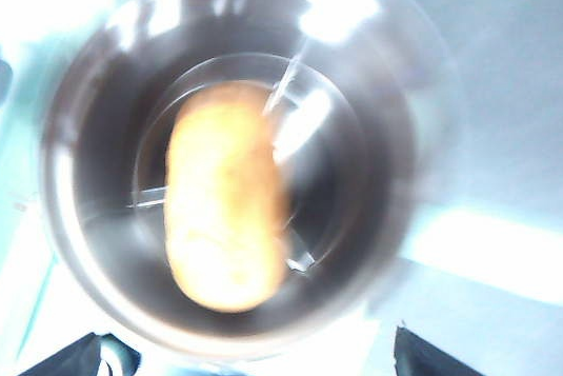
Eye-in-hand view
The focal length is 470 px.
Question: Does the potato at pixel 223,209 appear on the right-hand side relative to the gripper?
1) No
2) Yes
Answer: 1

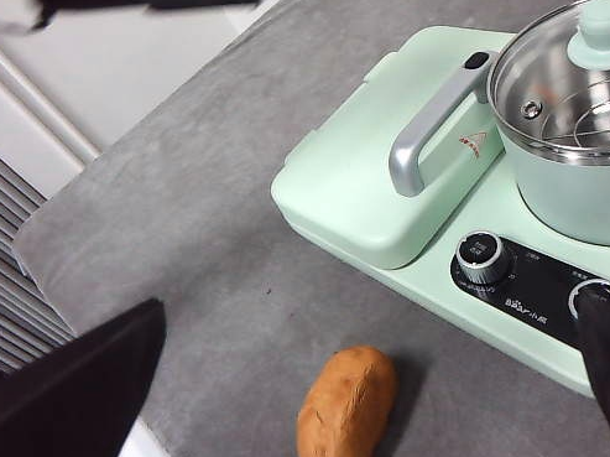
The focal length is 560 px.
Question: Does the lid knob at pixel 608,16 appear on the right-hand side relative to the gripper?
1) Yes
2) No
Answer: 1

